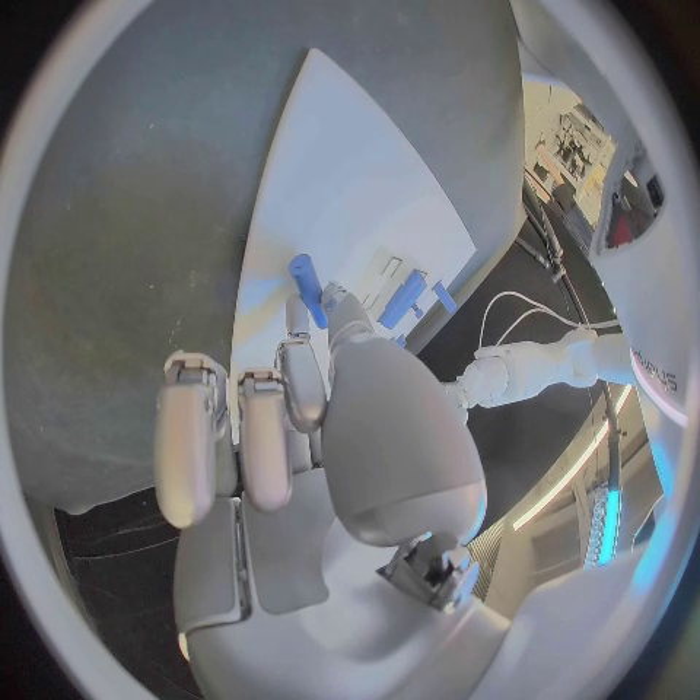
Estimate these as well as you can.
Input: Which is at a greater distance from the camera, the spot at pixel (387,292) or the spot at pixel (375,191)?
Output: the spot at pixel (387,292)
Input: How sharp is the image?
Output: It is somewhat soft and hazy, with the view bent as if through a wide-angle lens.
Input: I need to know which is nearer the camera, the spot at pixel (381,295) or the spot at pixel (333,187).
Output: the spot at pixel (333,187)
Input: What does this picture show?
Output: A pale robotic hand reaches over a white board on a grey surface, with a blue cylindrical object by its fingertips and other blue pieces nearby.
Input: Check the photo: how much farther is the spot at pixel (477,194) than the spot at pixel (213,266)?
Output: approx. 9.6 cm
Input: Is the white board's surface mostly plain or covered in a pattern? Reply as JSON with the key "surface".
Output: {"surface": "mostly plain"}
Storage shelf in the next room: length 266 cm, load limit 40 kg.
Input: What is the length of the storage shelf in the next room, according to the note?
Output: The storage shelf is 266 cm long.
